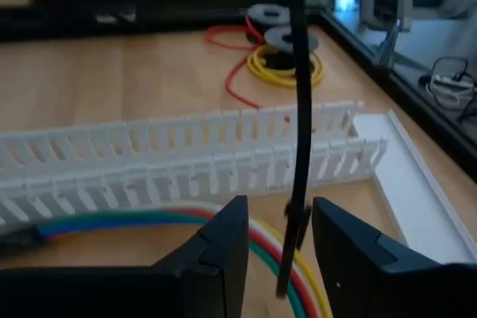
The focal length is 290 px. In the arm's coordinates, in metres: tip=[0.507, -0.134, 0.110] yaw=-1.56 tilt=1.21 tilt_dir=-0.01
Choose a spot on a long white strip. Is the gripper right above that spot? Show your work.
Long white strip: at (436, 235)
Going straight down, the gripper lands at: (257, 312)
Error right in the image: about 0.138 m
Error up in the image: about 0.056 m
Image right, in the arm's axes = (cos(yaw), sin(yaw)) = (cos(-1.56), sin(-1.56)) = (0.011, -1.000)
Image up, in the arm's axes = (-sin(yaw), cos(yaw)) = (1.000, 0.011)
Move = error right * image right + error up * image up = 0.138 * (0.011, -1.000) + 0.056 * (1.000, 0.011) = (0.058, -0.137) m
New position = tip + move = (0.507, -0.134) + (0.058, -0.137) = (0.565, -0.271) m
Distance to move = sqrt(0.058^2 + (-0.137)^2) = 0.149 m
Lined up (within 0.02 m)? 0.149 >= 0.02, so no
